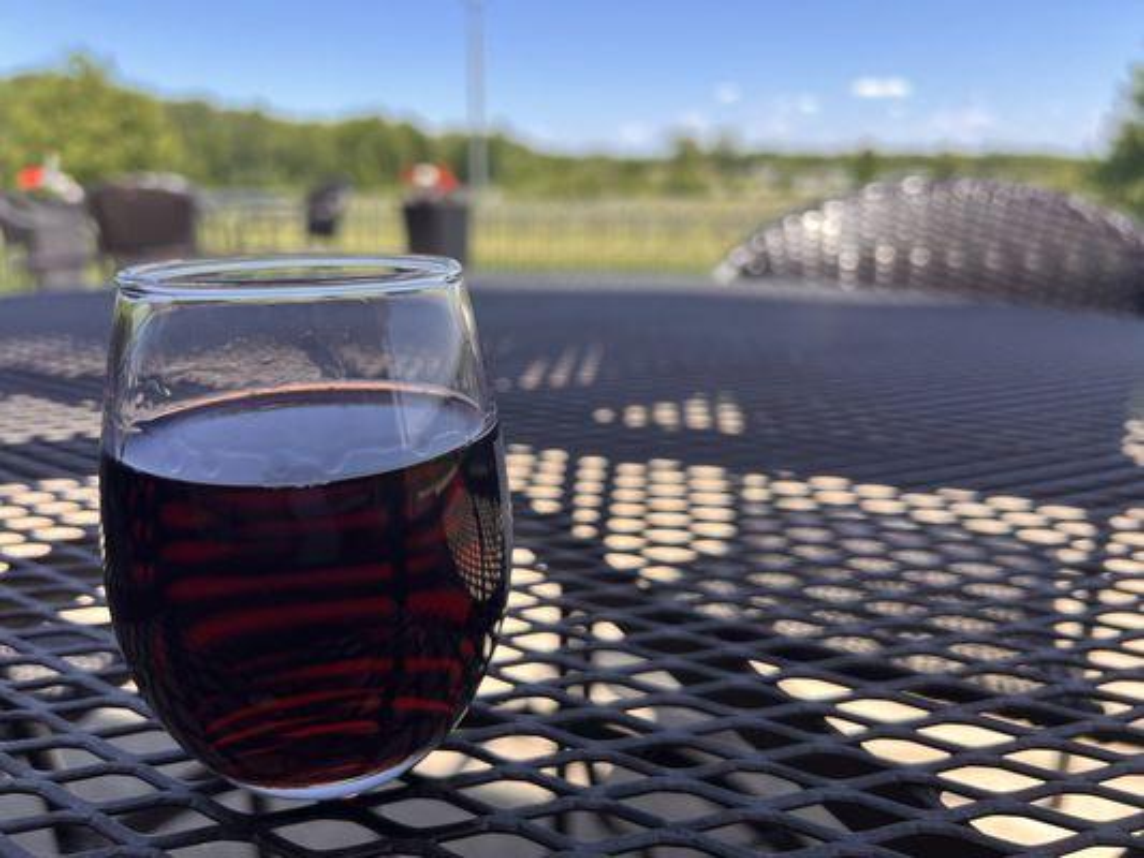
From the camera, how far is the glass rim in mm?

The glass rim lies at roughly 334 millimetres from the camera.

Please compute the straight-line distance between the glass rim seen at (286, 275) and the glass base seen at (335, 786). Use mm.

Between the glass rim seen at (286, 275) and the glass base seen at (335, 786), the distance is 105 millimetres.

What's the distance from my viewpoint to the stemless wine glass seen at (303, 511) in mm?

The stemless wine glass seen at (303, 511) lies at roughly 299 millimetres from the camera.

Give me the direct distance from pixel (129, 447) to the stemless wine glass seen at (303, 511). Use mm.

distance from pixel (129, 447) to the stemless wine glass seen at (303, 511) is roughly 46 millimetres

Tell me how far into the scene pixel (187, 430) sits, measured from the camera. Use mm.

From the lens, pixel (187, 430) is about 322 millimetres away.

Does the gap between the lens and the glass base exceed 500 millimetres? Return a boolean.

False

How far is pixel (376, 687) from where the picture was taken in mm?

Pixel (376, 687) sits 307 millimetres from the camera.

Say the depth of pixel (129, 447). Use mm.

The distance from the camera to pixel (129, 447) comes out to 321 millimetres.

